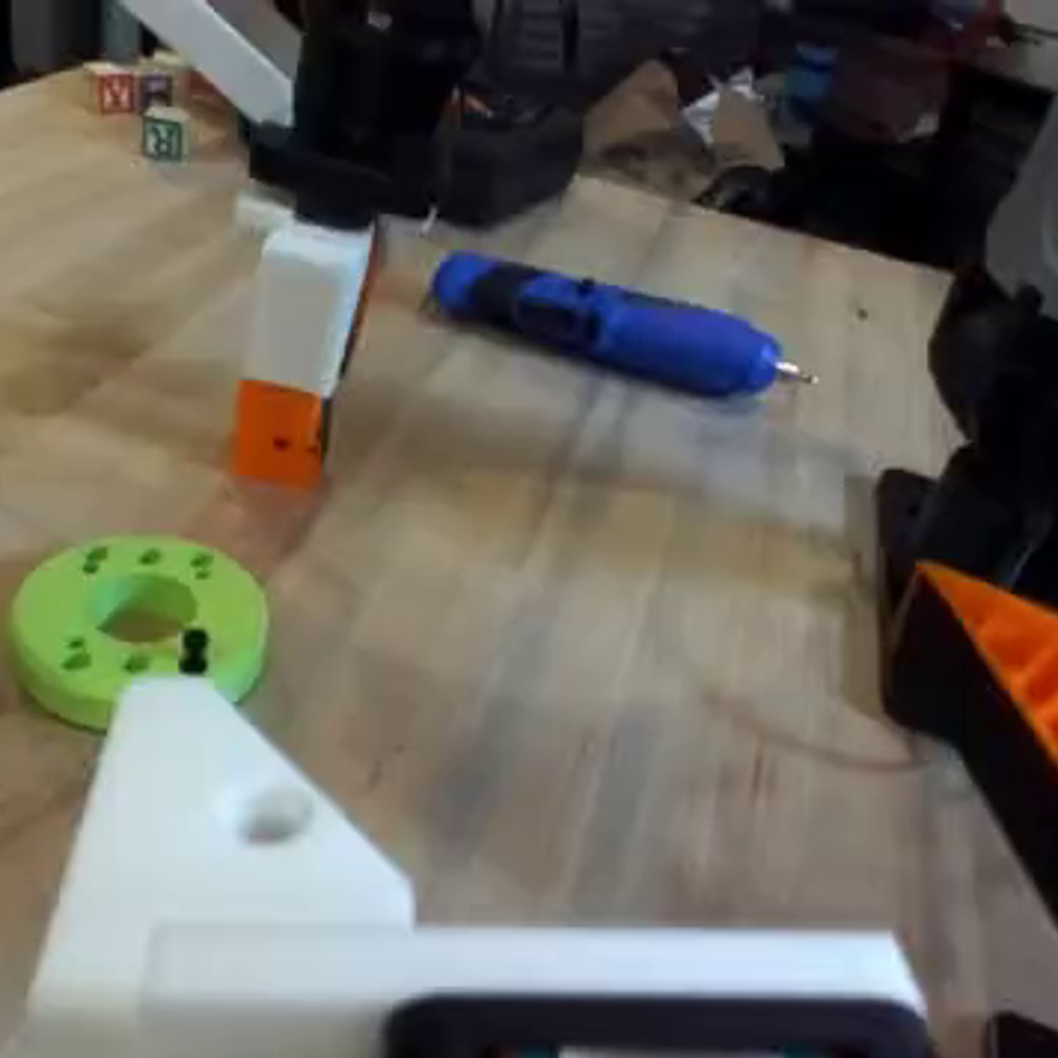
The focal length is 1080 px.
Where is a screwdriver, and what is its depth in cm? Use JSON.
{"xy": [670, 343], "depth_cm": 61.6}
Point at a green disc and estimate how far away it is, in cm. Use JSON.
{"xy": [129, 592], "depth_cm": 39.5}
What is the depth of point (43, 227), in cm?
67.6
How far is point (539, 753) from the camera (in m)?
0.384
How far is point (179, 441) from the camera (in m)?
0.507
